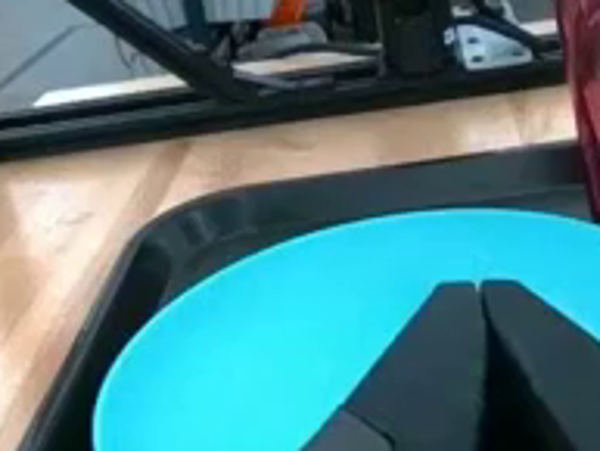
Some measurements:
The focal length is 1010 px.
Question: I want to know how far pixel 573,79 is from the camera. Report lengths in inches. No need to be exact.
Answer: 19 inches.

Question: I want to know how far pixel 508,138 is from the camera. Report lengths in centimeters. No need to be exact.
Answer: 65 centimeters.

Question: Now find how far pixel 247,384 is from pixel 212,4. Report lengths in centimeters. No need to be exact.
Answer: 272 centimeters.

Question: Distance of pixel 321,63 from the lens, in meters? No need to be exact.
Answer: 0.84 meters.

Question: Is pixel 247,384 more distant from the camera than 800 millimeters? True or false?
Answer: False.

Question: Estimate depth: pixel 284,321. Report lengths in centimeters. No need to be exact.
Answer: 45 centimeters.

